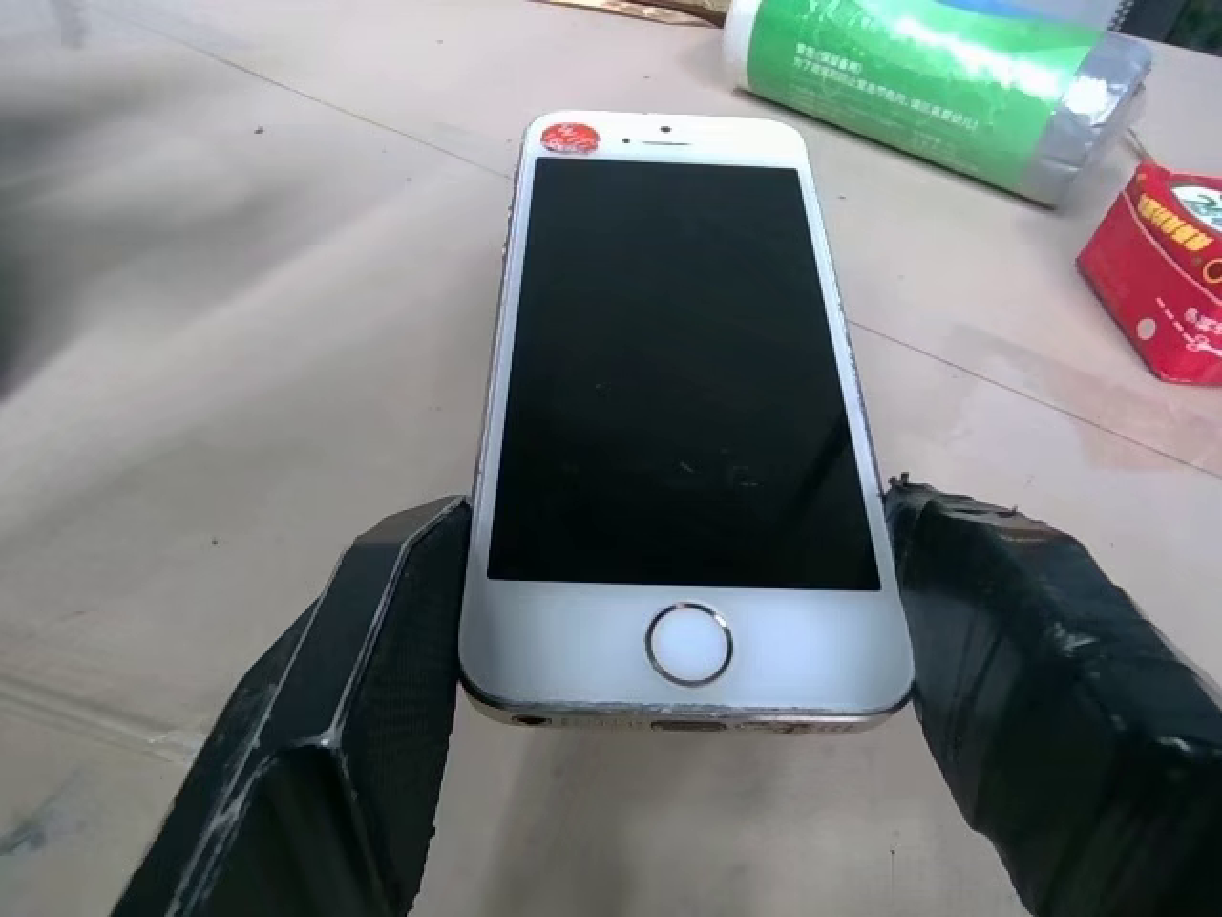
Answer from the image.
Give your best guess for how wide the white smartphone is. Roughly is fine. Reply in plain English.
Measured across, the white smartphone comes to 6 cm.
